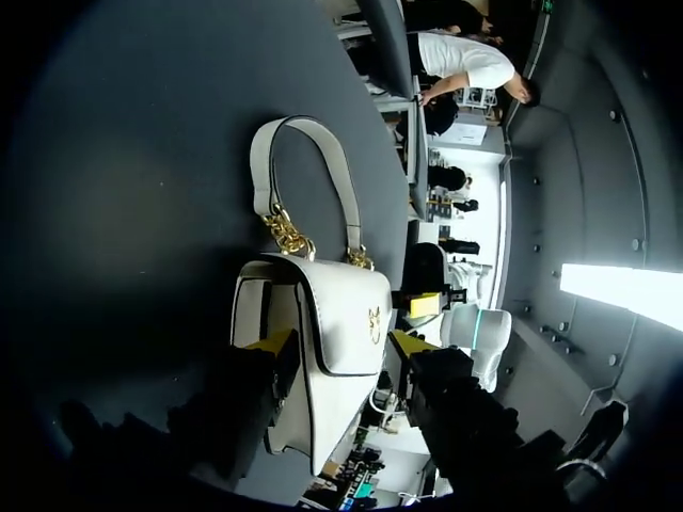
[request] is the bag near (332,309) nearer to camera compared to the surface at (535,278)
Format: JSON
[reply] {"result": true}
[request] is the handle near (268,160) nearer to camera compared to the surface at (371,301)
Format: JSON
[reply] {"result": true}
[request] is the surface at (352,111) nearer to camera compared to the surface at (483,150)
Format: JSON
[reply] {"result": true}
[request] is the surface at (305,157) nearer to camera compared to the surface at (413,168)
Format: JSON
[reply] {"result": true}
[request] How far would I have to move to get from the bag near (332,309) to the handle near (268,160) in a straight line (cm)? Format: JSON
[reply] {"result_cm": 9.1}
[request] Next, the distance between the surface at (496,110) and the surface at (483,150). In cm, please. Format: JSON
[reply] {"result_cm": 109.7}
